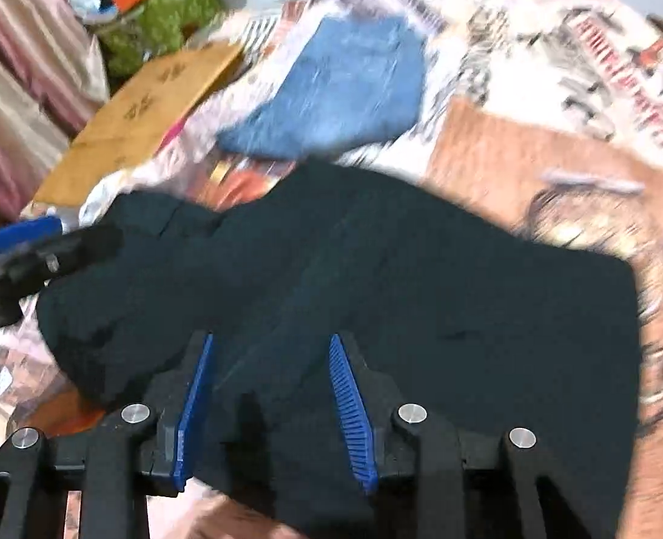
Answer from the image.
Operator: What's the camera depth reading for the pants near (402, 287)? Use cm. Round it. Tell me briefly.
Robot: About 20 cm from the camera.
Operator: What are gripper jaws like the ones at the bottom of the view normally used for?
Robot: They are used for grasping and holding objects so they can be picked up or moved.
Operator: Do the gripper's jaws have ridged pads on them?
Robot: Yes, they do.
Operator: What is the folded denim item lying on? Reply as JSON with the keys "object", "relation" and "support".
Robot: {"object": "folded denim item", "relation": "on", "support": "patterned fabric"}
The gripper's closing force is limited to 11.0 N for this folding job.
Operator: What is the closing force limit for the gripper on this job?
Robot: The gripper's closing force is limited to 11.0 N.
